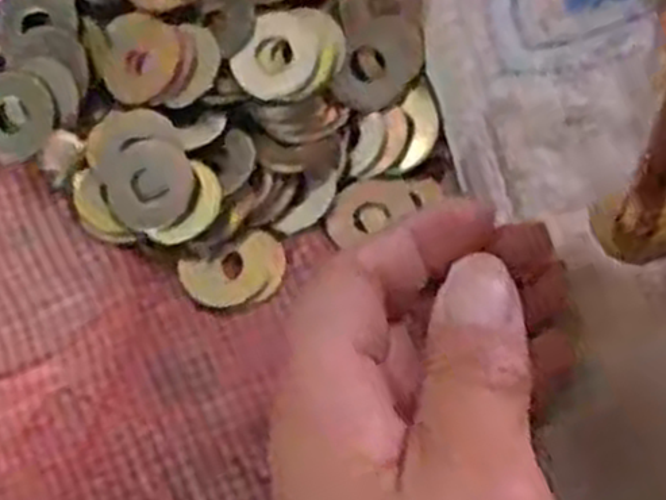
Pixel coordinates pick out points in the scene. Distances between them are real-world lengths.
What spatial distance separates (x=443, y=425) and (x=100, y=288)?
4.85 inches

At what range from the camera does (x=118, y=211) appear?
0.289 m

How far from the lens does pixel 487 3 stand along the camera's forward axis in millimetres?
310

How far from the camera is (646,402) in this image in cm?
27.5

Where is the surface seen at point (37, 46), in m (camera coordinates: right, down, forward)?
(-0.085, -0.058, 0.303)

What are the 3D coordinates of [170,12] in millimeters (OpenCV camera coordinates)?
(-46, -68, 303)

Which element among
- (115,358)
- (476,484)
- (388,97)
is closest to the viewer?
(476,484)

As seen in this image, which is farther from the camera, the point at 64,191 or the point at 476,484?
the point at 64,191

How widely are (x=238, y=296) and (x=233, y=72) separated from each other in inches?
2.50

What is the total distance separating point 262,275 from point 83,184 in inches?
2.23

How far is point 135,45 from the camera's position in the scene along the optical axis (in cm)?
30.1

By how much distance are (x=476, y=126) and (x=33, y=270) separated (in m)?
0.127

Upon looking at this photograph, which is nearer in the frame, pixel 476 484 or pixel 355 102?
pixel 476 484

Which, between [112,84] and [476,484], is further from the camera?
[112,84]

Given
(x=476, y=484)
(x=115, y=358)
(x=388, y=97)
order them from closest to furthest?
(x=476, y=484) < (x=115, y=358) < (x=388, y=97)

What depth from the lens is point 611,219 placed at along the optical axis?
27.3 cm

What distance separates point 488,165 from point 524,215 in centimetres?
1.7

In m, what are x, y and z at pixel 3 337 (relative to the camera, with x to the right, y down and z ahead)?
(-0.087, 0.023, 0.275)

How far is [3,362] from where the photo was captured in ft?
0.894

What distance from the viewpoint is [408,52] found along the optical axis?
30.4cm

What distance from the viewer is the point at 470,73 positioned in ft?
0.982

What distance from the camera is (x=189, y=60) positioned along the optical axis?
0.976 ft
